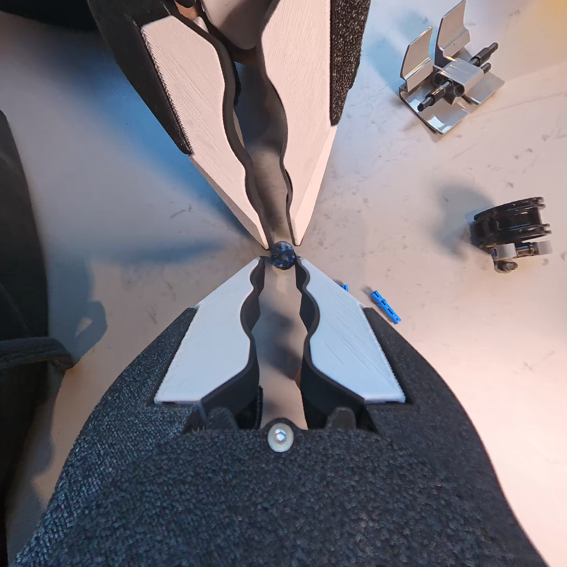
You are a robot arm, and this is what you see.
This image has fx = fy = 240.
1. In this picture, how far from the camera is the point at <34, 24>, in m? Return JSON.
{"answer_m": 0.170}
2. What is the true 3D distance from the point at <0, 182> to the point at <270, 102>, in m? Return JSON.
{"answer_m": 0.174}
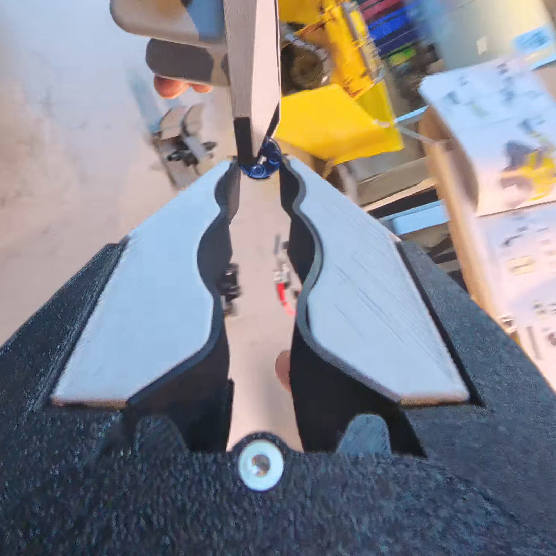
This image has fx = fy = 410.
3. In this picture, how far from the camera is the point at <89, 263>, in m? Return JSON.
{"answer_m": 0.088}
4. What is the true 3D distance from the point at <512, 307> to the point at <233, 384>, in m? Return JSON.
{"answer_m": 0.295}
